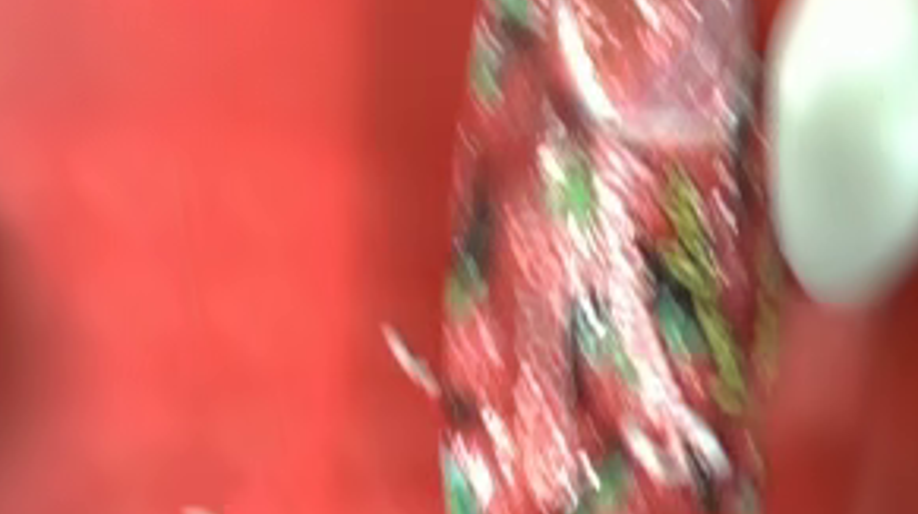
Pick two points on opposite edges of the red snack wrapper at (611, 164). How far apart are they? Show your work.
Real span ≈ 4.5 cm
Opposite edges: (458, 153), (760, 175)
Apparent span = √((760 - 458)² + (175 - 153)²) = 303 px
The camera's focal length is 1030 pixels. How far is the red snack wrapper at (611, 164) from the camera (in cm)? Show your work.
Depth = focal length × real span / apparent span = 1030 × 4.5 / 303 = 15.3 cm
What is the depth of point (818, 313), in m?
0.165
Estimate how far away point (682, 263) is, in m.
0.150
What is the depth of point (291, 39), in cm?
13.7
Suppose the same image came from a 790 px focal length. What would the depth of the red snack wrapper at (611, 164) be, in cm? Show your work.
Depth = focal length × real span / apparent span = 790 × 4.5 / 303 = 11.7 cm
